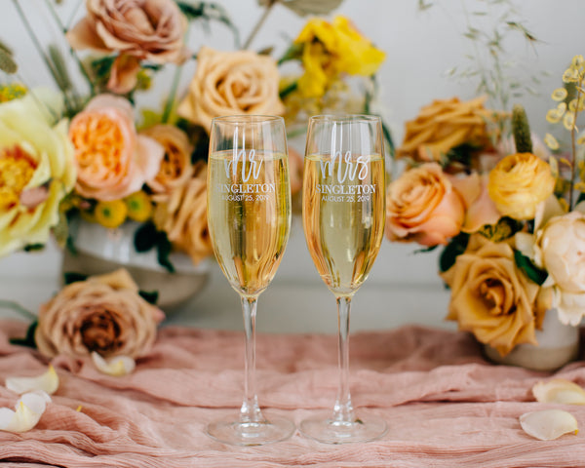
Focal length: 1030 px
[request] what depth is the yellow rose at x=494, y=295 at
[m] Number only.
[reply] 0.792
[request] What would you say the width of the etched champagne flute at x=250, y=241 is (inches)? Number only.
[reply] 2.0
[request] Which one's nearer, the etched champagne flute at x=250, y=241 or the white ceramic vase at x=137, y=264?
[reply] etched champagne flute
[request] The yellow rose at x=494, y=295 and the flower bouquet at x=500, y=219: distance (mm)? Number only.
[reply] 60
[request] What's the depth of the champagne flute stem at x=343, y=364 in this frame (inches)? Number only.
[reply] 28.7
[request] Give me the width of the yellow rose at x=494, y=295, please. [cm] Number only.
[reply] 8.5
